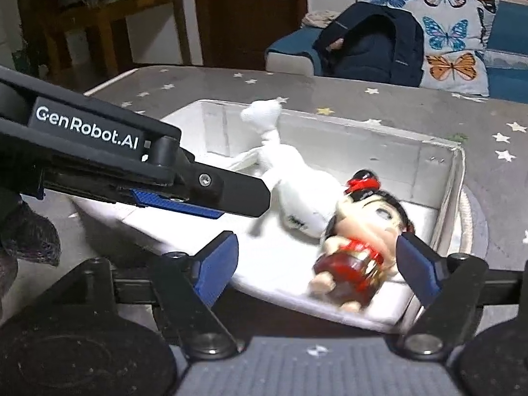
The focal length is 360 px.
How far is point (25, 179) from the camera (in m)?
0.106
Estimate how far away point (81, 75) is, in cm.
308.4
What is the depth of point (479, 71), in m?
1.404
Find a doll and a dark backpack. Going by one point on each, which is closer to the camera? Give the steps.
Doll: at (355, 262), depth: about 19.8 cm
Dark backpack: at (383, 47), depth: about 127.3 cm
Depths: 19.8 < 127.3
Answer: doll
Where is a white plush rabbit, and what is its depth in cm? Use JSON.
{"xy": [310, 194], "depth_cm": 26.8}
